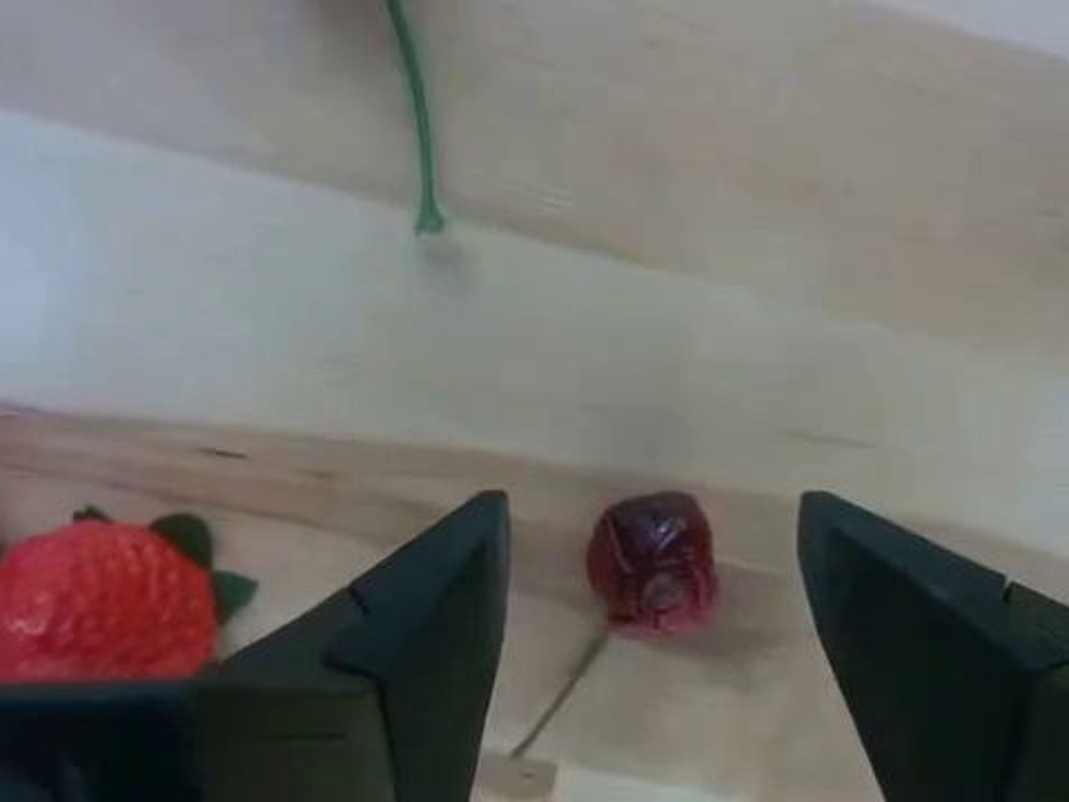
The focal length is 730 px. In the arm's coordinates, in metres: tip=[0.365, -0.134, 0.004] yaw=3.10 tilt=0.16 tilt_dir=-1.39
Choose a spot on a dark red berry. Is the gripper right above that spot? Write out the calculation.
Dark red berry: pixel (653, 560)
Where the gripper would land: (675, 505)
Error right in the image ≈ -0.004 m
Error up in the image ≈ -0.008 m
Image right, in the arm's axes = (cos(yaw), sin(yaw)) = (cos(3.10), sin(3.10)) = (-0.999, 0.042)
Image up, in the arm's axes = (-sin(yaw), cos(yaw)) = (-0.042, -0.999)
Move = error right · image right + error up · image up = -0.004 · (-0.999, 0.042) + (-0.008) · (-0.042, -0.999) = (0.004, 0.008) m
New position = tip + move = (0.365, -0.134) + (0.004, 0.008) = (0.369, -0.126) m
Distance to move = √(0.004² + 0.008²) = 0.009 m
Lined up (within 0.02 m)? 0.009 < 0.02, so yes
